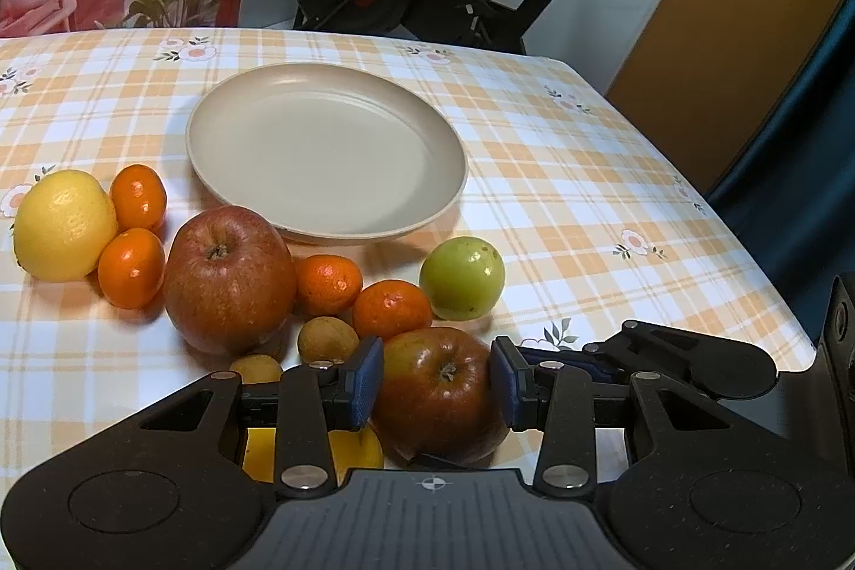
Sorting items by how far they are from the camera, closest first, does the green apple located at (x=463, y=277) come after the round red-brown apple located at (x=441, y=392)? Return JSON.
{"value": "yes"}
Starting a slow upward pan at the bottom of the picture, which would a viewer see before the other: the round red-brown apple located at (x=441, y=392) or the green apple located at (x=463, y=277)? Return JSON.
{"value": "the round red-brown apple"}
